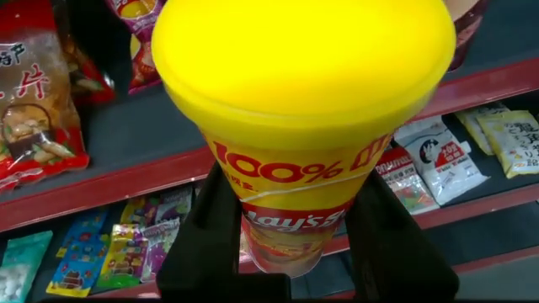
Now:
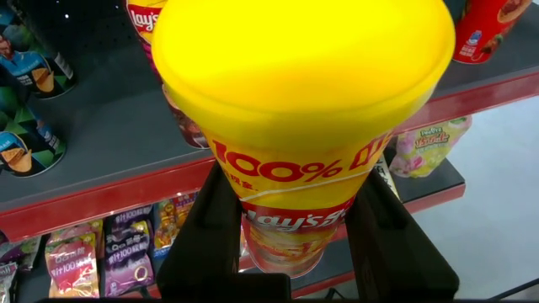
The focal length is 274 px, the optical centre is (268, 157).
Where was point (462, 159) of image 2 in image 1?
out of view
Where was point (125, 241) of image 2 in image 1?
hidden
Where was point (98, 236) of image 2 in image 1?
hidden
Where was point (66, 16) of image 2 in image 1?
out of view
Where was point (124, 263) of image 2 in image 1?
hidden
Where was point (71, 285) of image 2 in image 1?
hidden
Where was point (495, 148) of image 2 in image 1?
out of view
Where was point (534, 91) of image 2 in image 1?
out of view
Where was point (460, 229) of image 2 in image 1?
out of view
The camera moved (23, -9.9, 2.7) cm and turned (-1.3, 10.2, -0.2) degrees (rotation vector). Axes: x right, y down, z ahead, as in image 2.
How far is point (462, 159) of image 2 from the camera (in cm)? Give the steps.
Same point in image 1: out of view, so can't triangulate
Depth by eye ≈ 140.8 cm
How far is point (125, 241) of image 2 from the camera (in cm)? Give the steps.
Same point in image 1: hidden, so can't triangulate
Depth by eye ≈ 68.2 cm
